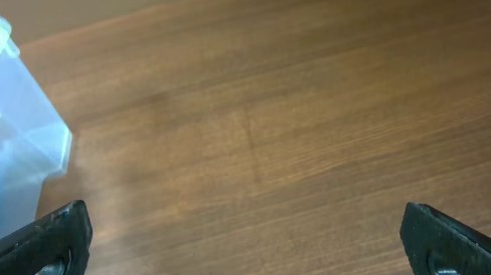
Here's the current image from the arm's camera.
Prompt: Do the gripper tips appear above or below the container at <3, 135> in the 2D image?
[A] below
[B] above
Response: [A] below

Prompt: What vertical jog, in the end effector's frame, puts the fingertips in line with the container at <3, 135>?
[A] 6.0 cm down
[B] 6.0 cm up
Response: [A] 6.0 cm down

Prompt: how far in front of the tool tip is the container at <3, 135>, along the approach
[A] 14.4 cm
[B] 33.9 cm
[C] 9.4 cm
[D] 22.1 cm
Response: [A] 14.4 cm

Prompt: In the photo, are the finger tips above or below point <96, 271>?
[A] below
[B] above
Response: [B] above

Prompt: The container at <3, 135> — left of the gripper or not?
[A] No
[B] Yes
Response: [B] Yes

